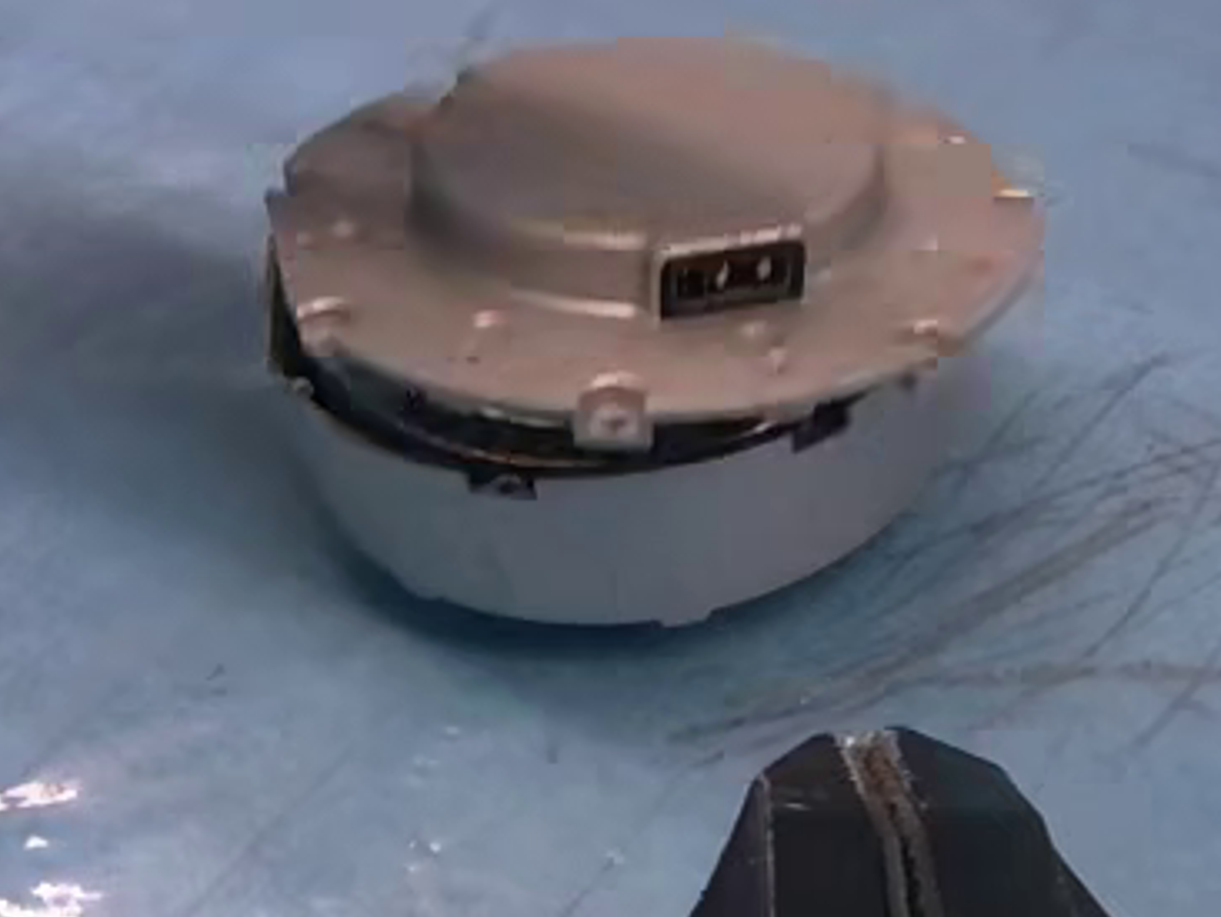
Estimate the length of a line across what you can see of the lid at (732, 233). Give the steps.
Actual size: about 8.7 cm
Edge pixels: (279, 276), (1033, 205)
Apparent size = sqrt((1033 - 279)^2 + (276 - 205)^2) = 757 px
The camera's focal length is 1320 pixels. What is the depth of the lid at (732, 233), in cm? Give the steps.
Depth = focal length * actual size / apparent size = 1320 * 8.7 / 757 = 15.2 cm
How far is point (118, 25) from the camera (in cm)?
30.1
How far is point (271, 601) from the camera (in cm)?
18.2
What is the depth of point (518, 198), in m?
0.153
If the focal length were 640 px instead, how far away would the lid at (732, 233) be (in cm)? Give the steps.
Depth = focal length * actual size / apparent size = 640 * 8.7 / 757 = 7.4 cm
